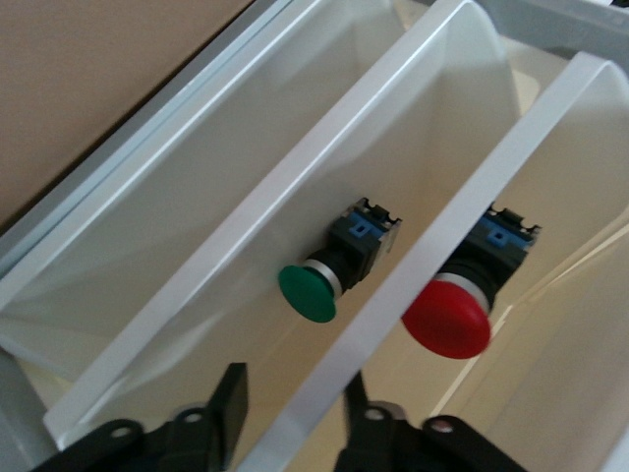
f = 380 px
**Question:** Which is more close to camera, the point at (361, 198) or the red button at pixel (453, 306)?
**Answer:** red button at pixel (453, 306)

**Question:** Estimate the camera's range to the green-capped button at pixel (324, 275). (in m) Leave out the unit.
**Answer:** 0.202

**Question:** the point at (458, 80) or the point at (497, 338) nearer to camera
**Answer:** point at (458, 80)

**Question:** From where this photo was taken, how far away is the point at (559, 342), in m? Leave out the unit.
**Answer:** 0.212

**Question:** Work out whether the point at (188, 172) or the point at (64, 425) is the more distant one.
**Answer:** point at (188, 172)

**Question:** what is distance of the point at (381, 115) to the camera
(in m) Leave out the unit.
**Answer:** 0.184

